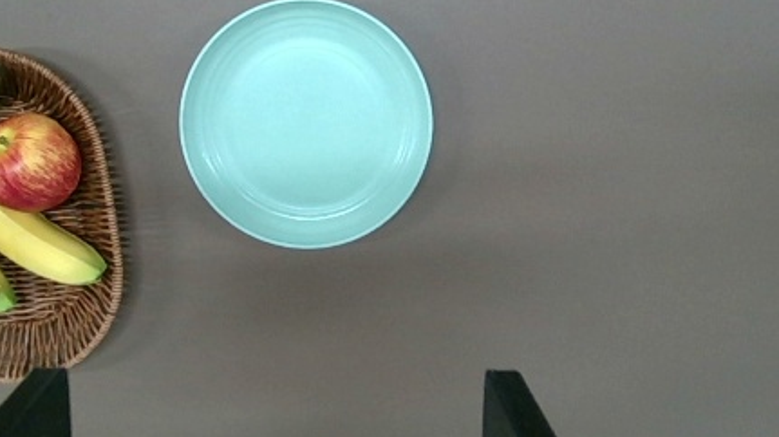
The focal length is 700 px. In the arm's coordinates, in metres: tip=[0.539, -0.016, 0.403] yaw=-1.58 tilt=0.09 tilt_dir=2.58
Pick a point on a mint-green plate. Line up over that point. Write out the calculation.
Mint-green plate: at (308, 121)
Going straight down, the gripper lands at: (336, 112)
Gap right in the image ≈ -0.023 m
Gap up in the image ≈ -0.007 m
Image right, in the arm's axes = (cos(yaw), sin(yaw)) = (cos(-1.58), sin(-1.58)) = (-0.009, -1.000)
Image up, in the arm's axes = (-sin(yaw), cos(yaw)) = (1.000, -0.009)
Move = gap right × image right + gap up × image up = -0.023 × (-0.009, -1.000) + (-0.007) × (1.000, -0.009) = (-0.007, 0.023) m
Goal = tip + move = (0.539, -0.016) + (-0.007, 0.023) = (0.532, 0.007) m
Length of the move = √((-0.007)² + 0.023²) = 0.024 m
Already lined up (within 0.02 m)? 0.024 ≥ 0.02, so no
